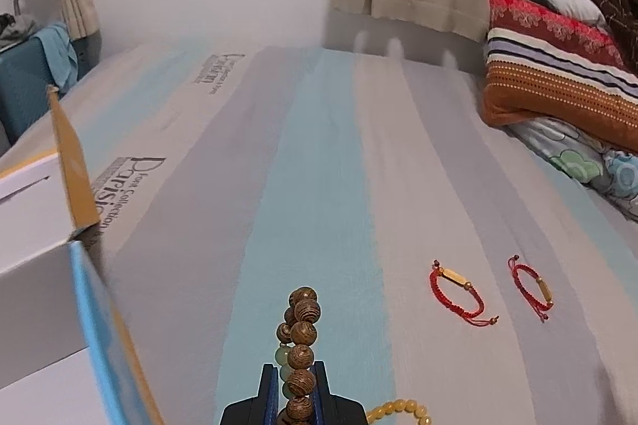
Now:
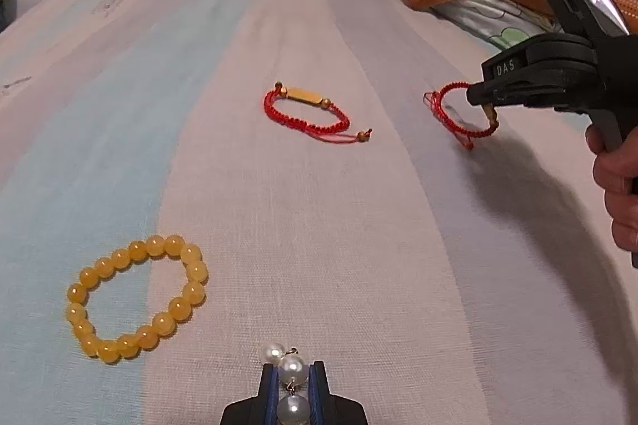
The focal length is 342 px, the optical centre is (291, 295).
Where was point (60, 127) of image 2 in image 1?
[257, 264]
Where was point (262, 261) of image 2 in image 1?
[453, 417]
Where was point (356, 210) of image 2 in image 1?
[493, 381]
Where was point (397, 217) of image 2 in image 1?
[511, 384]
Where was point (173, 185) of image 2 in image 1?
[393, 359]
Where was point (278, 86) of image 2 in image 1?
[436, 264]
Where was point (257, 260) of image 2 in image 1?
[451, 416]
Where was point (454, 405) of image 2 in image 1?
out of view
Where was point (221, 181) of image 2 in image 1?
[422, 359]
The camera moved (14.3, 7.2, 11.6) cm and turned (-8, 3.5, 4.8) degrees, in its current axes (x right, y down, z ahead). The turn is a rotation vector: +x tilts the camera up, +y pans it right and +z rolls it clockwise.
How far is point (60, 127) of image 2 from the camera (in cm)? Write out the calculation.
Same point in image 1: (257, 264)
Lens distortion: too large to triangulate
Depth by eye ≈ 22.4 cm
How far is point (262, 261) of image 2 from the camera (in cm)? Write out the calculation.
Same point in image 1: (453, 417)
Lens distortion: too large to triangulate
Depth by eye ≈ 15.9 cm
